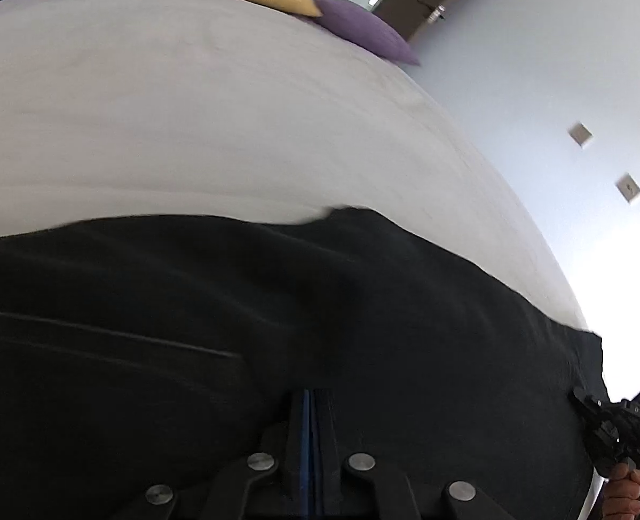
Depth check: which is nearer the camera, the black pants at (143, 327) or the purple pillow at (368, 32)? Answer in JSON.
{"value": "black pants"}
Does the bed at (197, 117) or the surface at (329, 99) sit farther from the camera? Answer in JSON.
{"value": "surface at (329, 99)"}
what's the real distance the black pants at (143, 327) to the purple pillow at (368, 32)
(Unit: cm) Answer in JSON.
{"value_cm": 120.6}
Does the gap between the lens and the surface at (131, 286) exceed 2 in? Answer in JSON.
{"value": true}
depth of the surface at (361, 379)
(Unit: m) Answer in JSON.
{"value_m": 0.140}
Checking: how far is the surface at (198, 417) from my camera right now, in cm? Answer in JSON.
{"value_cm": 9.9}
